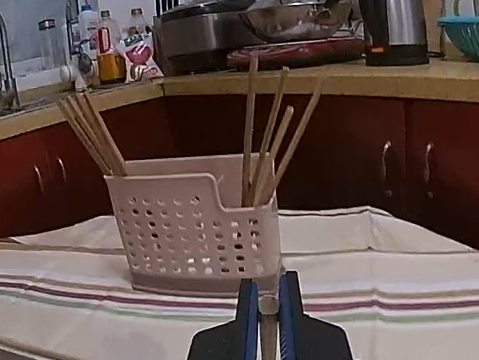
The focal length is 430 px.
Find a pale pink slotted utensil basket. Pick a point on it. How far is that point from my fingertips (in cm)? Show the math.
Where the fingertips would meet: pixel (270, 303), depth ≈ 12.9 cm
Pale pink slotted utensil basket: pixel (187, 232), depth ≈ 45.3 cm
Forward = object depth - fingertip depth = 45.3 - 12.9 = 32.4 cm
Right of the fingertips ≈ -8.6 cm
Down from the fingertips ≈ 1.5 cm
Straight-line distance = sqrt(forward^2 + right^2 + down^2) = sqrt(32.4^2 + (-8.6)^2 + 1.5^2) = 33.6 cm
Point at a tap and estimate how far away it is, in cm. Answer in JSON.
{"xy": [8, 89], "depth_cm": 121.1}
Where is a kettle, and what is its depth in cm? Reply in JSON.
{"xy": [390, 3], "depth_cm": 83.2}
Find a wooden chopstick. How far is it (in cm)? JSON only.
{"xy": [246, 181], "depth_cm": 43.5}
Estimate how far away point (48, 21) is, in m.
1.427
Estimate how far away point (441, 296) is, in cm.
41.9
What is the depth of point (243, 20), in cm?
115.8
